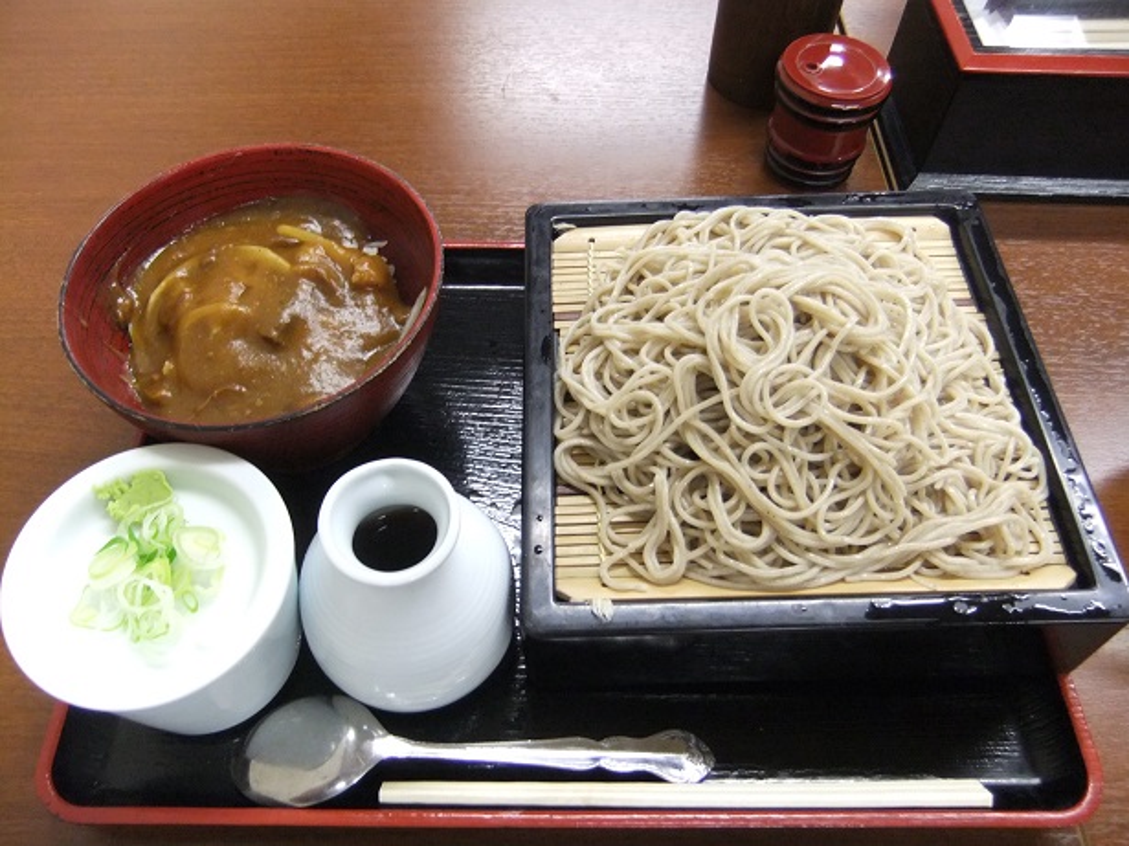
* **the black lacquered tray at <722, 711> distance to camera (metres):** 0.398
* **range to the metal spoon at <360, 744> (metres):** 0.381
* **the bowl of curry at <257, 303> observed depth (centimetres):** 41.3
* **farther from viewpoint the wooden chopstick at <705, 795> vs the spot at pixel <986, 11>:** spot at pixel <986, 11>
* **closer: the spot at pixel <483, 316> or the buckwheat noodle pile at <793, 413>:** buckwheat noodle pile at <793, 413>
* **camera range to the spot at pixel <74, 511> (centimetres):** 37.8
